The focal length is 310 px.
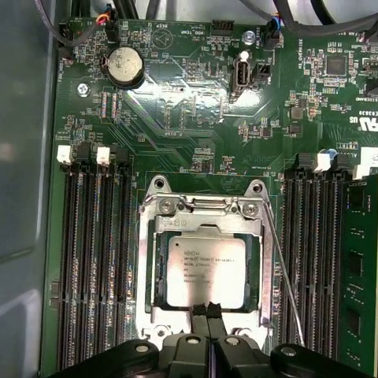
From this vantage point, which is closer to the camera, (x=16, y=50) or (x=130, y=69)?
(x=16, y=50)

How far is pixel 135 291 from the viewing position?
0.172m

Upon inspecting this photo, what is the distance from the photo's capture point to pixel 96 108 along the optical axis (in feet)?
0.582

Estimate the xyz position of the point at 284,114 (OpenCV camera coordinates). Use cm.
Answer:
(5.5, -4.3, 18.5)

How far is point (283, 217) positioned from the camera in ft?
0.589

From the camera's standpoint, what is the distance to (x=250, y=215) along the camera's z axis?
173 mm

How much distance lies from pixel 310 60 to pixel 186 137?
86mm

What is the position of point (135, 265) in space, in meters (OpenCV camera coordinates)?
(-0.030, 0.043, 0.173)

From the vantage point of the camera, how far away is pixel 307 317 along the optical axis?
0.177 metres

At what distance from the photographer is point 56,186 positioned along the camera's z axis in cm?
17.0

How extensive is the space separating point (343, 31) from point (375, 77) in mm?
32

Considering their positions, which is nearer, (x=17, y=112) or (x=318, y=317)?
(x=17, y=112)

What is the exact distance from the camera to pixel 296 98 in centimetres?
18.5

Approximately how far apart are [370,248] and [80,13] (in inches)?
8.36

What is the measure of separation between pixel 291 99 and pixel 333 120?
1.06 inches

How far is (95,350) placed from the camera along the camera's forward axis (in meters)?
0.168

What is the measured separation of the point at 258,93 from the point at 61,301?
16.3cm

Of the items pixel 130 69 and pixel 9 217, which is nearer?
pixel 9 217

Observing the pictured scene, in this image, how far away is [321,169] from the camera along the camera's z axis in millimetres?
168

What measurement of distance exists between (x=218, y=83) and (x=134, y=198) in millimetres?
82

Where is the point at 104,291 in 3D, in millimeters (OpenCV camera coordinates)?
(-47, 57, 170)
